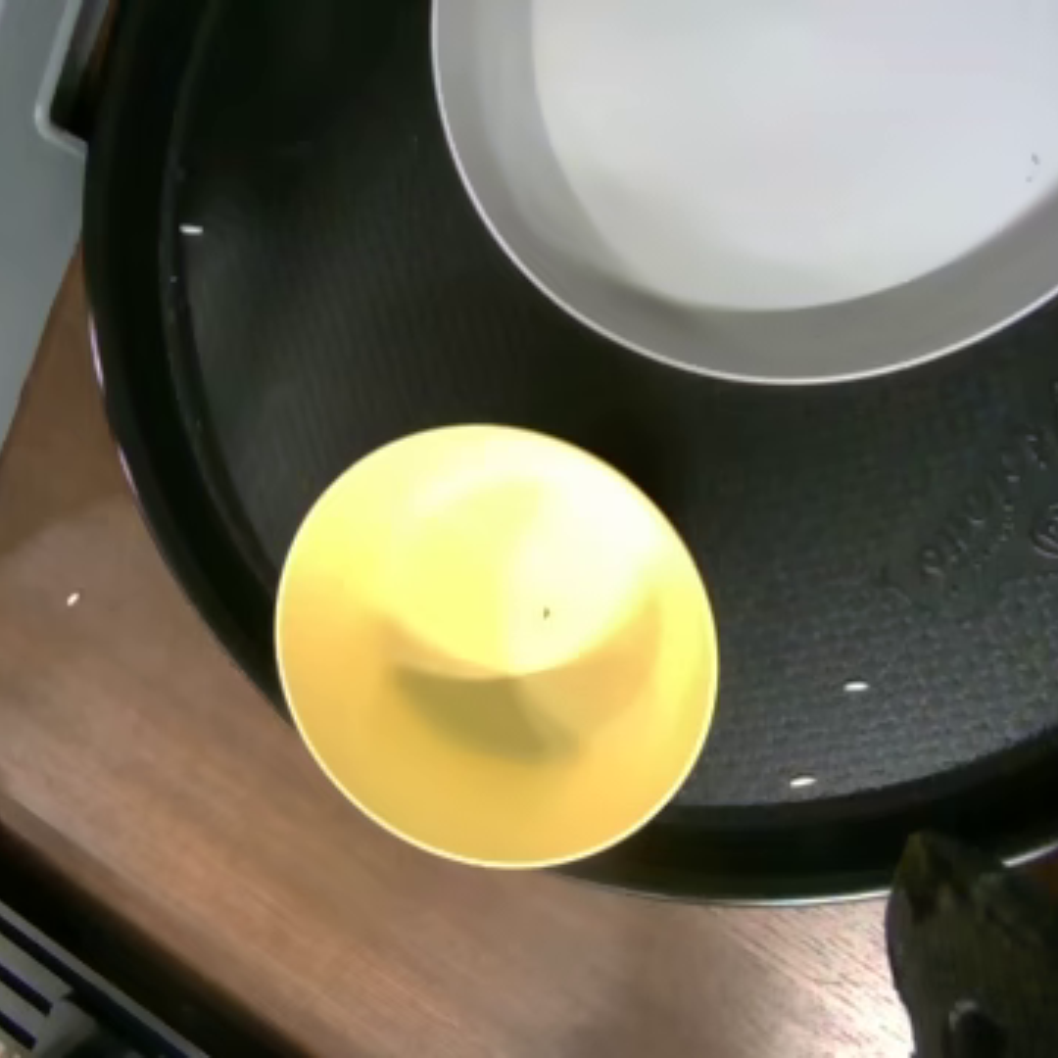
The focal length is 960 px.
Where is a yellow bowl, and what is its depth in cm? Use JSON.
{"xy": [498, 648], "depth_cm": 29.7}
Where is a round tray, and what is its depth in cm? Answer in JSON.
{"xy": [1027, 589], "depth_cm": 25.2}
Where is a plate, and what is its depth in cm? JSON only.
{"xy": [836, 163], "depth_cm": 24.9}
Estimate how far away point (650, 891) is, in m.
0.28
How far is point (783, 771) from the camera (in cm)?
28.0
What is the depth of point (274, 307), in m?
0.31
